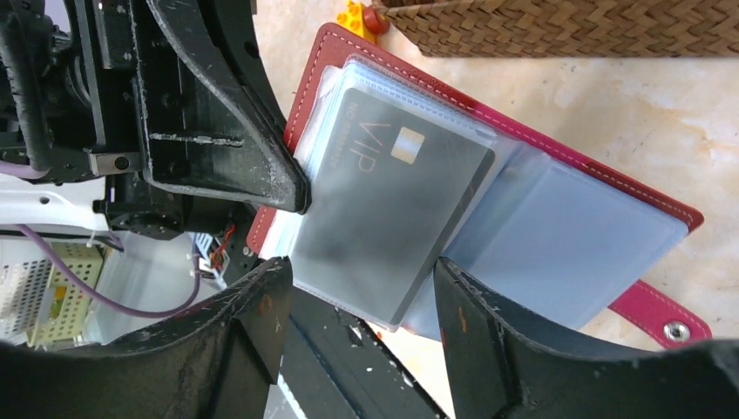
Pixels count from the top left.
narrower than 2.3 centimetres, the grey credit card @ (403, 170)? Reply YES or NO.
NO.
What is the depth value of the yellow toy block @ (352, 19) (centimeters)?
36.4
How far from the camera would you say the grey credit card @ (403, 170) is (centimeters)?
12.7
